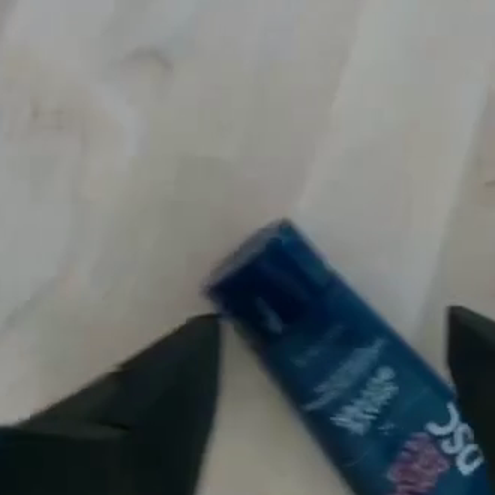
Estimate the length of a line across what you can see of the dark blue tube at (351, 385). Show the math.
True size ≈ 2.9 cm
Edges: (303, 422), (406, 344)
Size in the image = √((406 − 303)² + (422 − 344)²) = 129 px
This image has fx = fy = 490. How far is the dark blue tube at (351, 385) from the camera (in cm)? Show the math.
Depth = focal length × true size / size in the image = 490 × 2.9 / 129 = 11.0 cm
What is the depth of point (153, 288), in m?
0.13
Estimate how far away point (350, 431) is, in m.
0.10
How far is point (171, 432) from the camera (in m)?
0.07
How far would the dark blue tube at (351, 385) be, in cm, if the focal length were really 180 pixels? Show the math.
Depth = focal length × true size / size in the image = 180 × 2.9 / 129 = 4.0 cm
